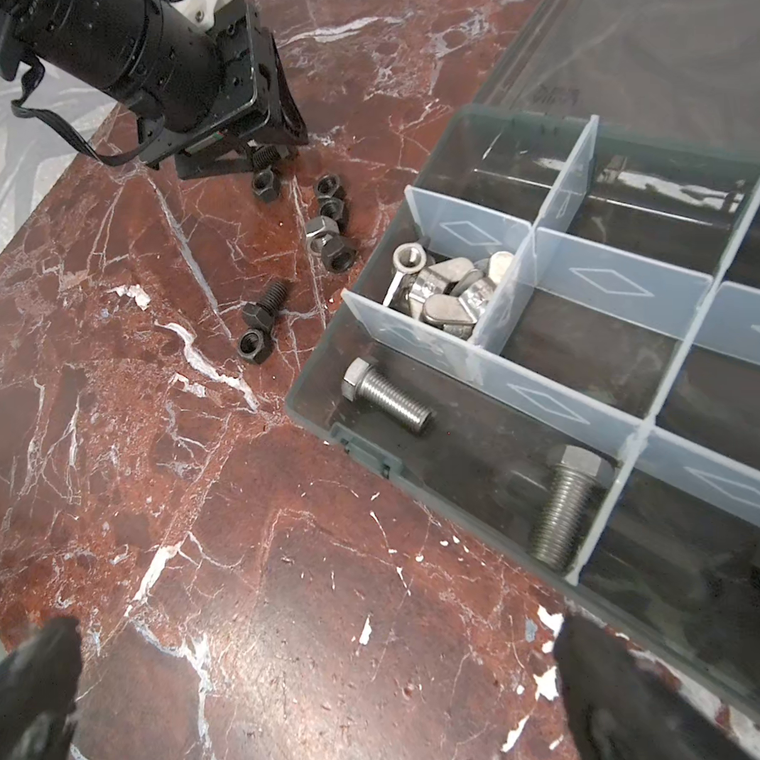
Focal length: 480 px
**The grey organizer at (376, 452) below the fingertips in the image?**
No.

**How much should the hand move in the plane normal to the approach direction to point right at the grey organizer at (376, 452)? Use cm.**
The gripper should go 3.2 cm to the right and 4.8 cm down.

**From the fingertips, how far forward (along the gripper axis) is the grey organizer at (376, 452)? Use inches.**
Still 4.8 in.

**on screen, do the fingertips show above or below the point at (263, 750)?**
In the photo, the fingertips are above the point at (263, 750).

